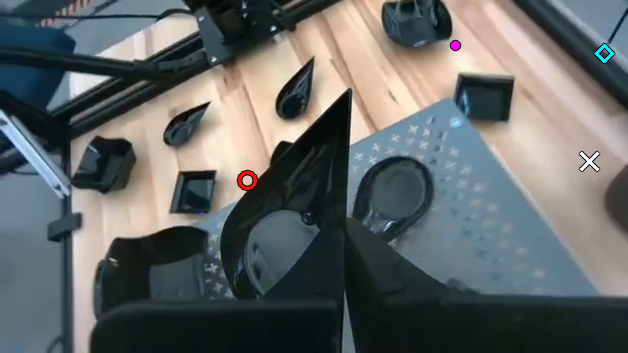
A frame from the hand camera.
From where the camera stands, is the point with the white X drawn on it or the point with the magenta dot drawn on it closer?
The point with the white X drawn on it.
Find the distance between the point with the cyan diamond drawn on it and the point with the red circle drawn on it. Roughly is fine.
448 mm.
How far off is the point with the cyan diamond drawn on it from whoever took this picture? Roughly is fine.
355 mm.
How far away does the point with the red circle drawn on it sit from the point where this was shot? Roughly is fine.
434 mm.
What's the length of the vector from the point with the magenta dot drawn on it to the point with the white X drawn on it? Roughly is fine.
209 mm.
